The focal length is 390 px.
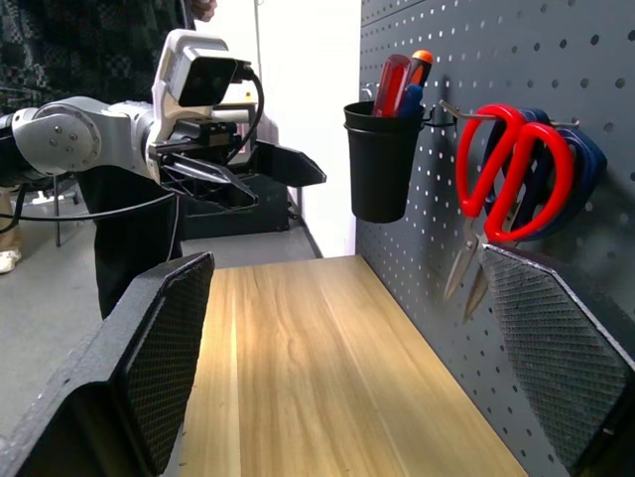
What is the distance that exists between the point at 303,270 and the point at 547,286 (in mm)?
601

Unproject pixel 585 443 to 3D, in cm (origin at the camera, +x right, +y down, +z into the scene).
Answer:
(4.7, 3.5, 6.7)

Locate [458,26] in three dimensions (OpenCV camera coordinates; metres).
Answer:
(0.130, -0.188, 0.345)

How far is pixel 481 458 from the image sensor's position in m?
0.32

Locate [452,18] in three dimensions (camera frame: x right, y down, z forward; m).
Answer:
(0.127, -0.200, 0.353)

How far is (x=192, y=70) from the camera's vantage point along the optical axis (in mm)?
254

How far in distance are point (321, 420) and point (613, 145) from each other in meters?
0.31

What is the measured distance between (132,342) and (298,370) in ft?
1.28

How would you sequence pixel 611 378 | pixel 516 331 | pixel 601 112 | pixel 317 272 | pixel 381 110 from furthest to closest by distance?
pixel 317 272, pixel 381 110, pixel 601 112, pixel 516 331, pixel 611 378

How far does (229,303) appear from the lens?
1.890 feet

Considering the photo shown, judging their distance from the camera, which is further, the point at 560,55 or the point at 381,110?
the point at 381,110

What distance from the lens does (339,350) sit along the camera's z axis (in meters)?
0.47

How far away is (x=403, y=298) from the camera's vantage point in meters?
0.54

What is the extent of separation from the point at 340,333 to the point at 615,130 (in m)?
0.36

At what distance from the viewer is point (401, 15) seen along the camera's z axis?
18.00 inches

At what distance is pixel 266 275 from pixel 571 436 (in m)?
0.60

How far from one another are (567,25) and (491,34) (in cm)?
7.5

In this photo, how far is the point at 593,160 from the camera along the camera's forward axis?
21.0 cm

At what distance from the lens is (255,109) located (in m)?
0.33

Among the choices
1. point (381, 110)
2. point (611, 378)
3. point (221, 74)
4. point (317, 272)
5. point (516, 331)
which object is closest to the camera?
point (611, 378)

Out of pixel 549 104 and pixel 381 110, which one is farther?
pixel 381 110

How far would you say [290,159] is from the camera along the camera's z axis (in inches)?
12.96

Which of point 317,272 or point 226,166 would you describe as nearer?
point 226,166
